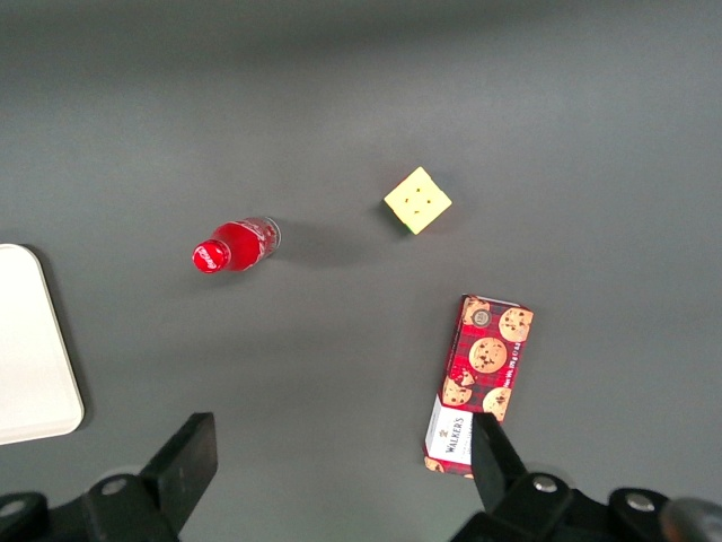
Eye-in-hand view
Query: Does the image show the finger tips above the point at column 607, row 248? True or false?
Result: False
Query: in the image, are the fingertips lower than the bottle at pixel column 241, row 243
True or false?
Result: True
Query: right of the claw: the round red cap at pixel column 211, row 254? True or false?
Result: False
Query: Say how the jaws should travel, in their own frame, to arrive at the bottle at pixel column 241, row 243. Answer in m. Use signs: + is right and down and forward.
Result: [-0.114, -0.045, 0.280]
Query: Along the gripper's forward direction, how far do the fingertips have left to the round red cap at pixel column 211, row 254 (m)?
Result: 0.230
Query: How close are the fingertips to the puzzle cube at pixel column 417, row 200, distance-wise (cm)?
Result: 37.5
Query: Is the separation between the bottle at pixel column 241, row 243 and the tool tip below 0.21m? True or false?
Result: False
